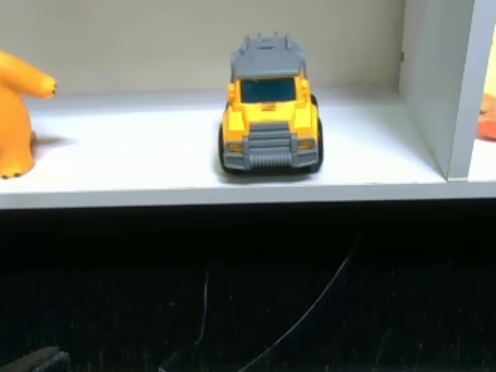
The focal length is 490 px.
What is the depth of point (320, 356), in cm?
30.3
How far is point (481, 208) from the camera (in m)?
0.435
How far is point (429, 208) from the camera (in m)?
0.439
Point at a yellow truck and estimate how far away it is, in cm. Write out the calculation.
Position in the image: (269, 132)
Edges: (228, 105), (318, 103)
Apparent span = √((318 - 228)² + (105 - 103)²) = 90 px
Real span ≈ 5.3 cm
Distance = focal length × real span / apparent span = 490 × 5.3 / 90 = 28.9 cm
